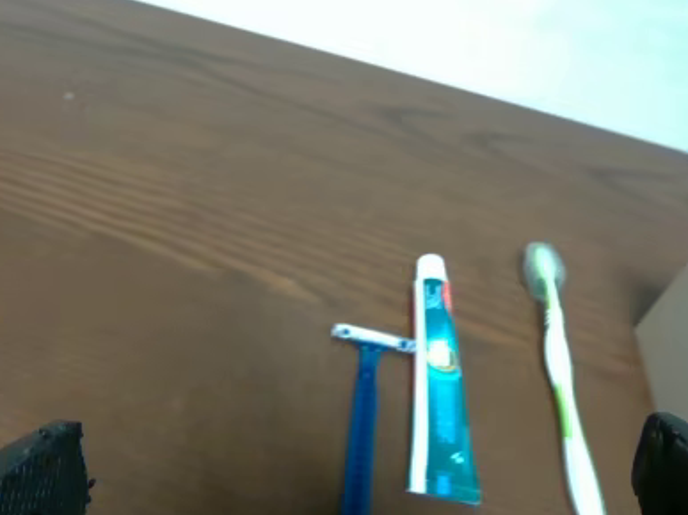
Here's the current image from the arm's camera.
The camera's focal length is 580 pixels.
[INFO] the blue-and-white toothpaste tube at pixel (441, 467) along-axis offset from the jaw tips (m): 0.118
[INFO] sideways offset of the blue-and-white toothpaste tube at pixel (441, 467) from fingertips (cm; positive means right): 4.2
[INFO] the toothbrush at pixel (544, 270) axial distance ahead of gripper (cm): 25.1
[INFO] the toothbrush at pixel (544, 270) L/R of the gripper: right
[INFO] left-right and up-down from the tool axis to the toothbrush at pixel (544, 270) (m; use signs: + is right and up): 0.124, -0.102
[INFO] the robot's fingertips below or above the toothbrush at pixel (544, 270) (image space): below
